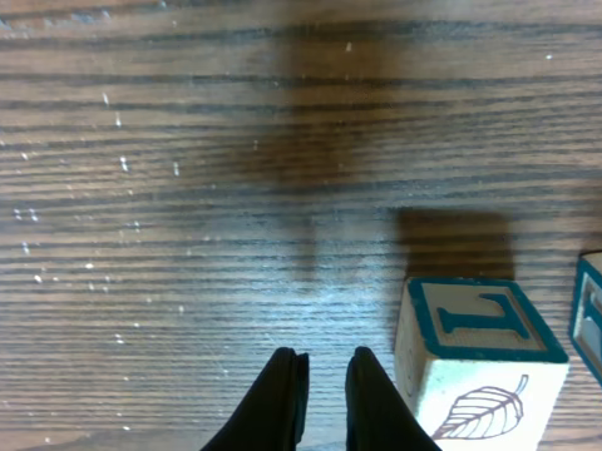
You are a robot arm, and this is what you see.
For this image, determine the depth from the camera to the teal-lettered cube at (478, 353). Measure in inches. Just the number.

3.3

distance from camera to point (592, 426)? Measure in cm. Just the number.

12.9

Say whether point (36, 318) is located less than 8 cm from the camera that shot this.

No.

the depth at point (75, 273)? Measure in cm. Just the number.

11.7

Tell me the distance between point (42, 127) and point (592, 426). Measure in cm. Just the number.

18.4

